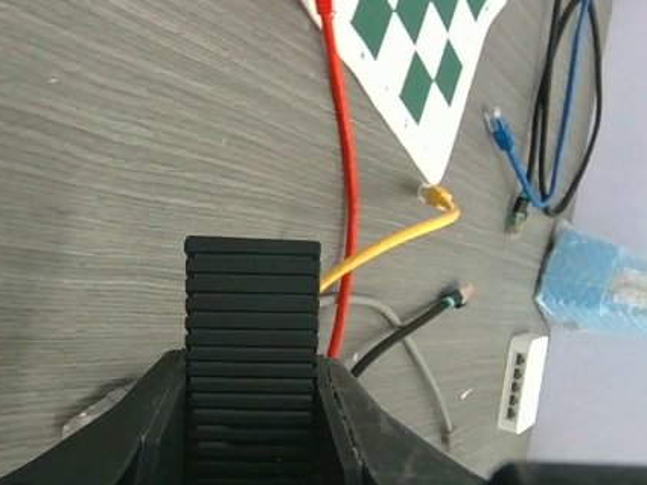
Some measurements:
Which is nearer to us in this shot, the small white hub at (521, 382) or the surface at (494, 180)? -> The surface at (494, 180)
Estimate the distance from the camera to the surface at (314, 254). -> Roughly 5.2 inches
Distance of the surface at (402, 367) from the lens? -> Roughly 19.7 inches
